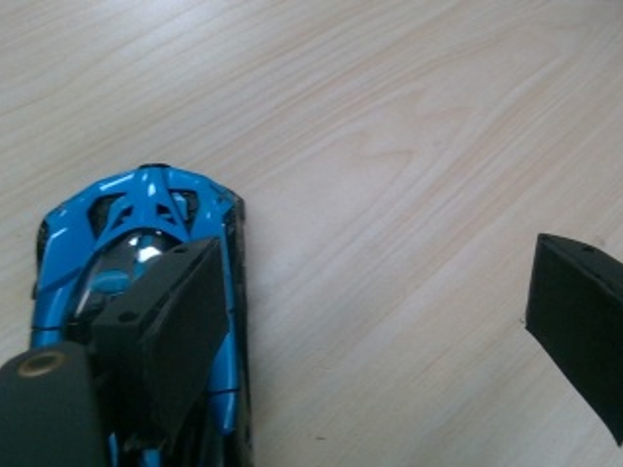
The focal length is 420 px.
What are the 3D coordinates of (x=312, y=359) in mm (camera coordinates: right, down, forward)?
(1, 47, 160)

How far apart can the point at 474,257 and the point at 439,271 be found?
0.69 inches

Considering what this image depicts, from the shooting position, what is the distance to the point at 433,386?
158 mm

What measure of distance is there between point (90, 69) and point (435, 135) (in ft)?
0.542

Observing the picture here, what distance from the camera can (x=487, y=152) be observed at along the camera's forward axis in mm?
198

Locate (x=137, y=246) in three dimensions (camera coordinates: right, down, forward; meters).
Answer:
(-0.059, 0.004, 0.148)

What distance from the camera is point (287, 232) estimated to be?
0.584 feet

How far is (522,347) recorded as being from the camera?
16.5 centimetres

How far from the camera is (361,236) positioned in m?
0.179

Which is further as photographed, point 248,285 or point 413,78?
point 413,78

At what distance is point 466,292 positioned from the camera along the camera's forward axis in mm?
172

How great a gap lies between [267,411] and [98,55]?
0.589 ft

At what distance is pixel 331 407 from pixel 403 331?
40 millimetres

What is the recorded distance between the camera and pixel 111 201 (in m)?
0.157

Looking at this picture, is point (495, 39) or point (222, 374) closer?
point (222, 374)

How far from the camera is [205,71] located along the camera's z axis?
0.677 feet

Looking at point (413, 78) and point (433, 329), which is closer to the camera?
point (433, 329)

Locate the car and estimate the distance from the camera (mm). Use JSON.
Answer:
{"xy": [74, 246], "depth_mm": 149}
